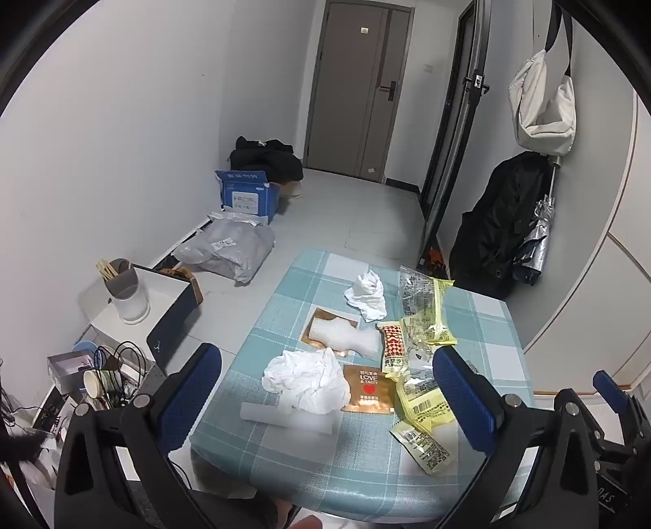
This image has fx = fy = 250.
Between point x=409, y=326 and point x=274, y=122, what's closest to the camera?

point x=409, y=326

At what distance from the camera does point x=381, y=133 appear, in metres?

2.13m

distance from camera to point x=503, y=208, in metres?

0.47m

How much depth separates point x=193, y=174 from point x=300, y=197, in metres?

0.82m

Please report the distance between the lens and point x=380, y=193. [metres]

2.16m

